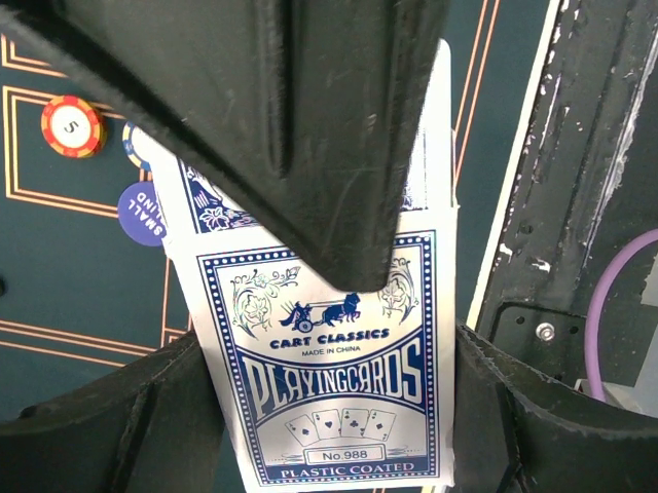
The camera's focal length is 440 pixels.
closest between the card box at column 329, row 390 and the blue disc at column 142, row 213	card box
closer one (the spot at pixel column 336, row 373, the spot at pixel column 169, row 104)	spot at pixel column 169, row 104
range to the spot at pixel column 339, row 218 (m)	0.086
depth to the spot at pixel column 386, row 286 (m)	0.101
greater camera distance (the spot at pixel column 31, row 106, the spot at pixel column 198, row 75)	spot at pixel column 31, row 106
the blue disc at column 142, row 213 → the card box at column 329, row 390 length (m)	0.259
spatial distance the spot at pixel column 169, row 104 to the spot at pixel column 198, row 75 (m)	0.007
